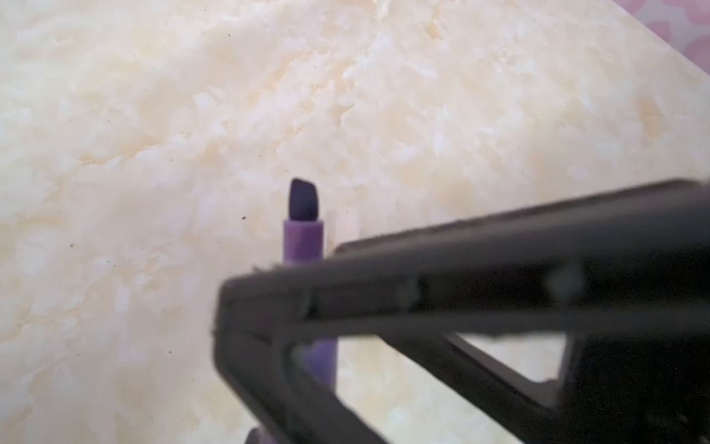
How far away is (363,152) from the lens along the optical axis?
10.95 inches

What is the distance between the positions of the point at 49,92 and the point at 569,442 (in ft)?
1.036

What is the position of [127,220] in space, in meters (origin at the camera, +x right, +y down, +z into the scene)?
(-0.136, -0.001, 0.204)

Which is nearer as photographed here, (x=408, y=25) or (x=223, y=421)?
(x=223, y=421)

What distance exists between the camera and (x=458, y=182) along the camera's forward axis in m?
0.290

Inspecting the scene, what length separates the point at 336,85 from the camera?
0.990ft

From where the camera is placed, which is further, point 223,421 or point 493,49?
point 493,49

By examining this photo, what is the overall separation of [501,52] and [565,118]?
0.267ft

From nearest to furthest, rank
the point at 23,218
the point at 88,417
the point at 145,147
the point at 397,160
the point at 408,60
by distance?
the point at 88,417 < the point at 23,218 < the point at 145,147 < the point at 397,160 < the point at 408,60

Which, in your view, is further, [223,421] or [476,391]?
[223,421]

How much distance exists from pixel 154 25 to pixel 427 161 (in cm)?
23.4

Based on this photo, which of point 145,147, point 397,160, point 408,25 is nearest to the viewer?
point 145,147

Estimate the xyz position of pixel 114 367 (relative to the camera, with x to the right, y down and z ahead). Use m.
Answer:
(-0.121, 0.069, 0.169)

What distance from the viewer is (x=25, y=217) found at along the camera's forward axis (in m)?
0.187

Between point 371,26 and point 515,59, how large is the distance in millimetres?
138

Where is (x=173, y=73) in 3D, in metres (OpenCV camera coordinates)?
(-0.135, -0.102, 0.262)

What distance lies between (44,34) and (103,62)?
0.160ft

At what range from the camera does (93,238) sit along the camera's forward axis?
0.193 meters

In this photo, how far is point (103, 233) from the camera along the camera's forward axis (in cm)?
19.6

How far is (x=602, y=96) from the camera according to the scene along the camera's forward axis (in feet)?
1.269

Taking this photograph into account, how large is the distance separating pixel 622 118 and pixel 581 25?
117 millimetres

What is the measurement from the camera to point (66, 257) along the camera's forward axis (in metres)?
0.185

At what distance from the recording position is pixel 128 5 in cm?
28.0
